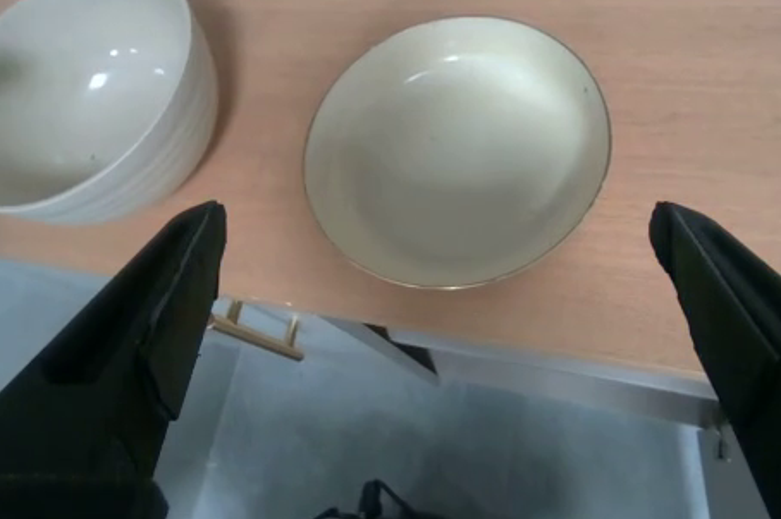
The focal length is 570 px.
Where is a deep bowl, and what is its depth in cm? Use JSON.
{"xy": [69, 86], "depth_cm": 36.1}
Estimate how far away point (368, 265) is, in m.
0.278
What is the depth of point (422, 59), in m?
0.333
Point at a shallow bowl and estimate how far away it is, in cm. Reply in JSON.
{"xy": [453, 146], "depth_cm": 30.8}
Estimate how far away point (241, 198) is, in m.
0.329
